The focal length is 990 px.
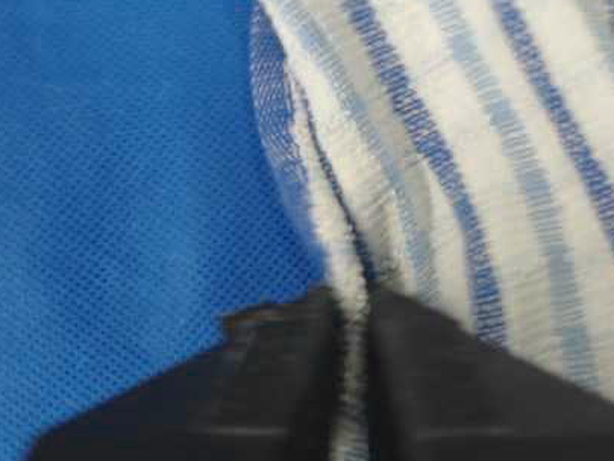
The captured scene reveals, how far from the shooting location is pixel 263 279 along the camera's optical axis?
172 millimetres

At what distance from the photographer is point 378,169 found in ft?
0.543

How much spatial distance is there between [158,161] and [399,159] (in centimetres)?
4.0

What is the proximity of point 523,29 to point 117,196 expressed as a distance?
74 mm

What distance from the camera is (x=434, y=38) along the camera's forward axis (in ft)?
0.559

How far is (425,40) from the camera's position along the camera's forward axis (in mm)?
171

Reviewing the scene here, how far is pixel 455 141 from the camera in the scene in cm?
16.8

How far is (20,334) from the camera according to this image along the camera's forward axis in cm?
15.9

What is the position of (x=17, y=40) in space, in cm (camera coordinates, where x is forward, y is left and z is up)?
(16.5, 4.7, 3.1)

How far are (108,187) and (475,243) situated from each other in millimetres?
61

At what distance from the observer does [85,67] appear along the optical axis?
0.164 m

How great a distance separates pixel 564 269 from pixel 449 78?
0.125 ft

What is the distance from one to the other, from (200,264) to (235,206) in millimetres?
12

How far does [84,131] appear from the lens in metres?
0.163

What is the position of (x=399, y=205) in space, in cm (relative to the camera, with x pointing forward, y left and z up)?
(16.5, -1.6, 0.4)

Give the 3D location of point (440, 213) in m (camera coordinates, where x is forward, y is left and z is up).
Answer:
(0.167, -0.023, 0.003)

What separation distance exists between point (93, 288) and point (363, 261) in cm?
4.4

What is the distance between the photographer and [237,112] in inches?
6.90
